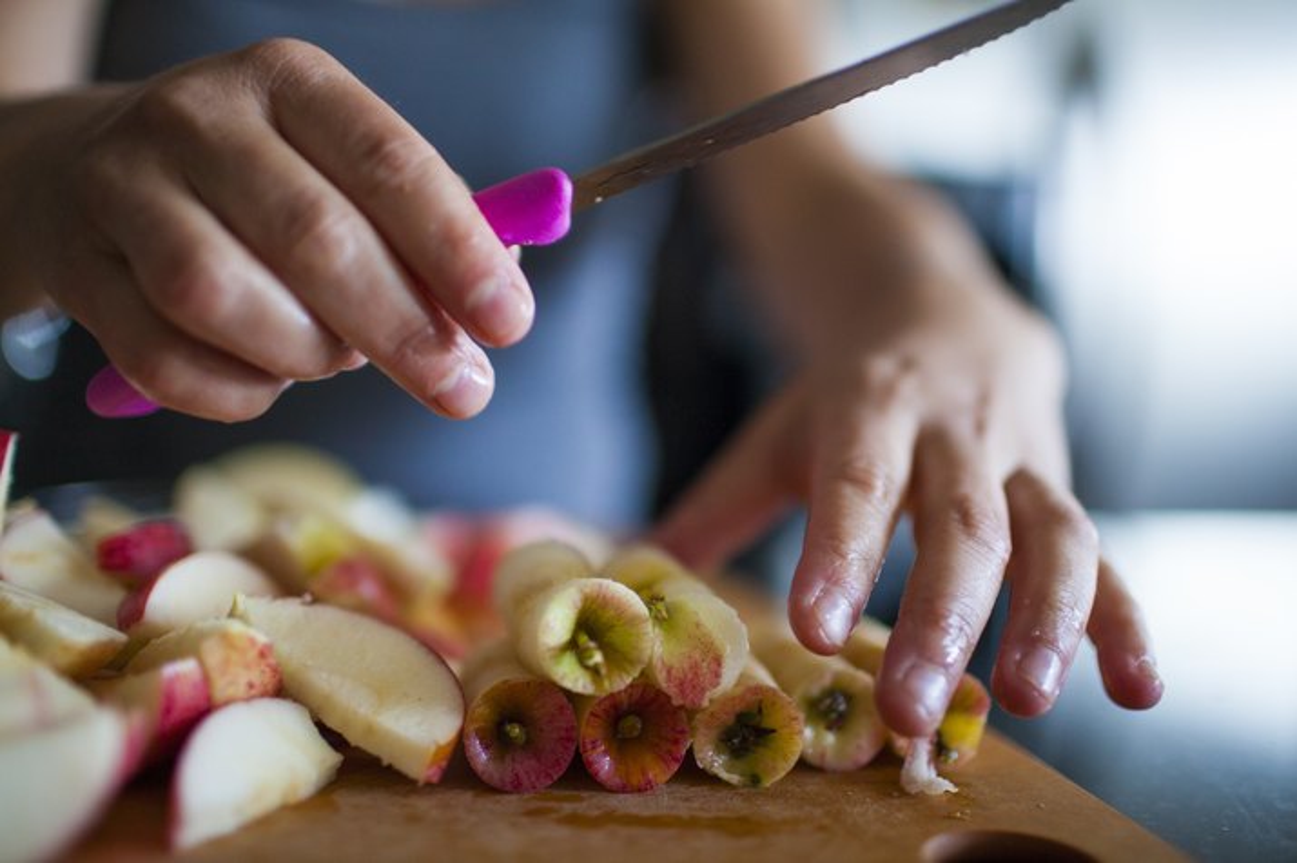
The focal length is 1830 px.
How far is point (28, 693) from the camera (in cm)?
33.4
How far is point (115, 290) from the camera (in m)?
0.355
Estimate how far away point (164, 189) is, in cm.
34.8
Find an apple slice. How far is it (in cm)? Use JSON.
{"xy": [365, 680], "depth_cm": 37.7}
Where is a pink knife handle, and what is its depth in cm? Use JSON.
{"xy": [503, 213], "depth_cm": 37.2}
